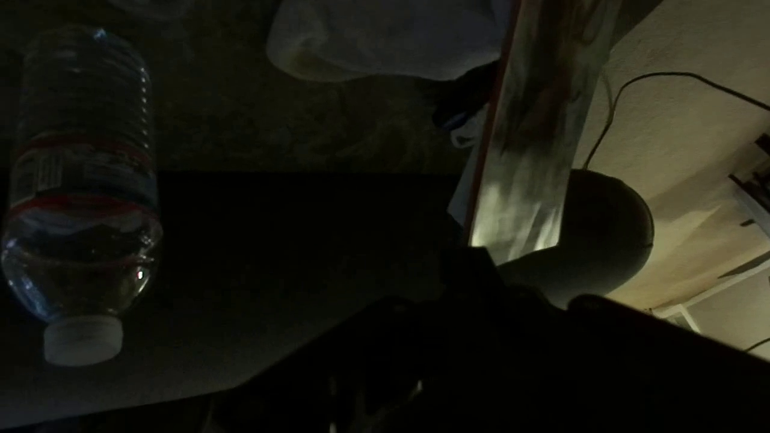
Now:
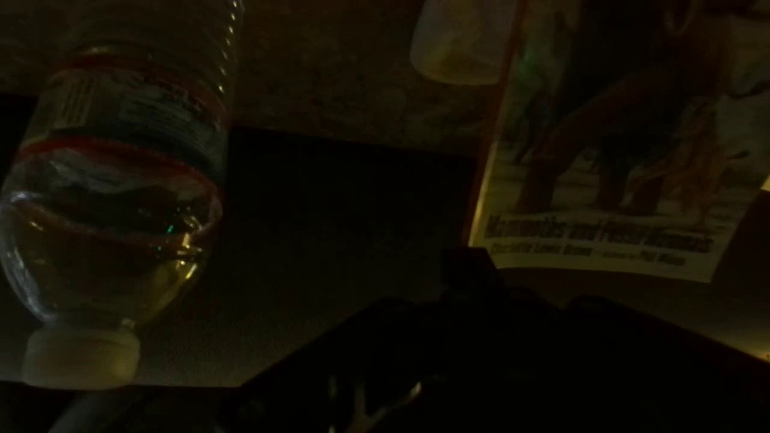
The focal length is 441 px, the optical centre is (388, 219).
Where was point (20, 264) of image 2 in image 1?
[27, 286]
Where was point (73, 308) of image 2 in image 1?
[72, 307]
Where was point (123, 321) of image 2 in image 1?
[108, 310]
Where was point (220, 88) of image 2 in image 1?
[145, 145]
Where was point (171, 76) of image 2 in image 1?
[113, 144]
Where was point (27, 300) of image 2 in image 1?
[36, 309]
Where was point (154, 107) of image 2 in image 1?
[106, 167]
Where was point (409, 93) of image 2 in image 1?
[293, 129]
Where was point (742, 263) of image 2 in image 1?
[572, 226]
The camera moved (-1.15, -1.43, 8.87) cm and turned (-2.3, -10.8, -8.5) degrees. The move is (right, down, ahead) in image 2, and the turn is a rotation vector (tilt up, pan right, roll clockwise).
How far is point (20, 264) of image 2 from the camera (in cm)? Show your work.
Match in image 1: (27, 286)
Lens distortion: small
With the camera's turn undone = (27, 286) rotated by (2.3, 10.8, 8.5) degrees = (145, 219)
Parallax in x = 145 - 20 = 125 px
Pixels from centre = 145 - 388 = -243 px
Depth = (focal length × move right - pixels from centre × move ahead) / parallax = (441 × (-1.15) - (-243) × 8.87) / 125 = (-507.15 - (-2155.41)) / 125 = 1648.26 / 125 = 13.2 cm
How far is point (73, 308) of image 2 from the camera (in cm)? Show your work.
Match in image 1: (72, 307)
Lens distortion: small
With the camera's turn undone = (72, 307) rotated by (2.3, 10.8, 8.5) degrees = (178, 244)
Parallax in x = 178 - 73 = 105 px
Pixels from centre = 178 - 388 = -210 px
Depth = (focal length × move right - pixels from centre × move ahead) / parallax = (441 × (-1.15) - (-210) × 8.87) / 105 = (-507.15 - (-1862.7)) / 105 = 1355.55 / 105 = 12.9 cm
